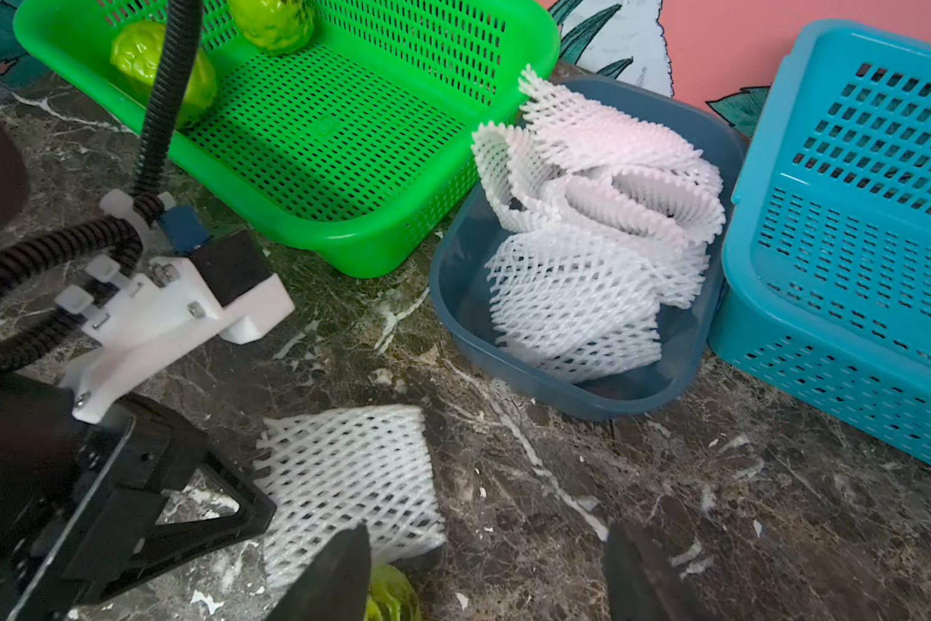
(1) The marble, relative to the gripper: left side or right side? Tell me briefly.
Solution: Right.
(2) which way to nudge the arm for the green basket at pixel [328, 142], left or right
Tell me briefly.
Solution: Left, that's it.
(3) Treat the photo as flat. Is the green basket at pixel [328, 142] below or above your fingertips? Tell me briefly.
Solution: In the photo, the green basket at pixel [328, 142] is above the fingertips.
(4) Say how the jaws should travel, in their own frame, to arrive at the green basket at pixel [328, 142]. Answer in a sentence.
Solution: You'd move 0.144m left, 0.049m up and 0.343m forward.
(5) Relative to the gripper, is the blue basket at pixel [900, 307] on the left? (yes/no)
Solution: No
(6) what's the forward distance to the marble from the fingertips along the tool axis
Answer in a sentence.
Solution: It's 0.097m.
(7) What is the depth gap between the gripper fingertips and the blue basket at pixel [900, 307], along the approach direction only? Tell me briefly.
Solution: The blue basket at pixel [900, 307]: 0.227m.
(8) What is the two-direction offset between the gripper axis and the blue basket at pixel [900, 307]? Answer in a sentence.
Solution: Move the gripper 0.320m right and 0.049m down.
